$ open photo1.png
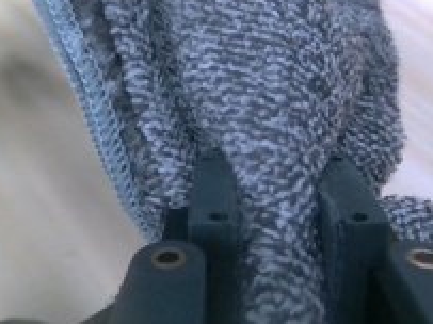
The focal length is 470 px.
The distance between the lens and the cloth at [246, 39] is 0.096 meters.
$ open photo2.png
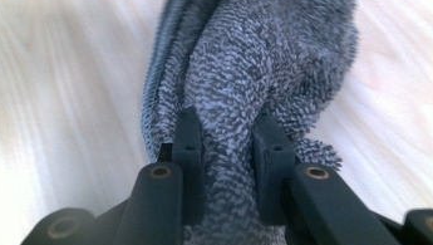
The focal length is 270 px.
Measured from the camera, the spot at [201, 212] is 0.074 meters away.
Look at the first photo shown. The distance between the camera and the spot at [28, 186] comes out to 0.224 meters.
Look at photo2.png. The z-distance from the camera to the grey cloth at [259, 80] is 0.095 meters.
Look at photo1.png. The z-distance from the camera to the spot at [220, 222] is 0.074 meters.
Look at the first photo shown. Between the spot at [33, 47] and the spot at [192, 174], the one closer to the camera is the spot at [192, 174].
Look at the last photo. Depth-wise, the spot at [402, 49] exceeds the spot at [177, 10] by 0.039 meters.
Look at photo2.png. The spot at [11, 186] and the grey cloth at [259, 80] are 0.145 meters apart.
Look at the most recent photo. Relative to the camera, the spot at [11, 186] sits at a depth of 0.143 meters.
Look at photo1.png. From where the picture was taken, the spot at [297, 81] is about 0.093 meters away.
